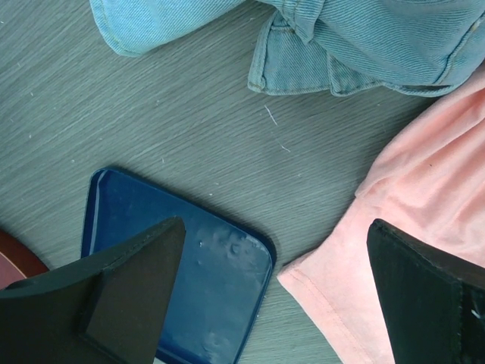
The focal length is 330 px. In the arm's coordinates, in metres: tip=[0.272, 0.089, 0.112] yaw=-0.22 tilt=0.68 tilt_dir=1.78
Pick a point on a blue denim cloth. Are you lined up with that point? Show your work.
Blue denim cloth: at (344, 47)
Spot straight below the gripper: (319, 176)
Offset right in the image ≈ 0.022 m
Offset up in the image ≈ 0.082 m
Image right, in the arm's axes = (cos(yaw), sin(yaw)) = (cos(-0.22), sin(-0.22)) = (0.976, -0.218)
Image up, in the arm's axes = (-sin(yaw), cos(yaw)) = (0.218, 0.976)
Move = offset right × image right + offset up × image up = 0.022 × (0.976, -0.218) + 0.082 × (0.218, 0.976) = (0.039, 0.075) m
New position = tip + move = (0.272, 0.089) + (0.039, 0.075) = (0.311, 0.164) m
Length of the move = √(0.039² + 0.075²) = 0.085 m
Lined up (within 0.02 m)? 0.085 ≥ 0.02, so no
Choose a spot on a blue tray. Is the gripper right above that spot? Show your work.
Blue tray: at (226, 265)
Spot straight below the gripper: (319, 176)
Offset right in the image ≈ -0.080 m
Offset up in the image ≈ -0.087 m
Image right, in the arm's axes = (cos(yaw), sin(yaw)) = (cos(-0.22), sin(-0.22)) = (0.976, -0.218)
Image up, in the arm's axes = (-sin(yaw), cos(yaw)) = (0.218, 0.976)
Move = offset right × image right + offset up × image up = -0.080 × (0.976, -0.218) + (-0.087) × (0.218, 0.976) = (-0.097, -0.067) m
New position = tip + move = (0.272, 0.089) + (-0.097, -0.067) = (0.175, 0.022) m
Length of the move = √((-0.097)² + (-0.067)²) = 0.118 m
Lined up (within 0.02 m)? 0.118 ≥ 0.02, so no
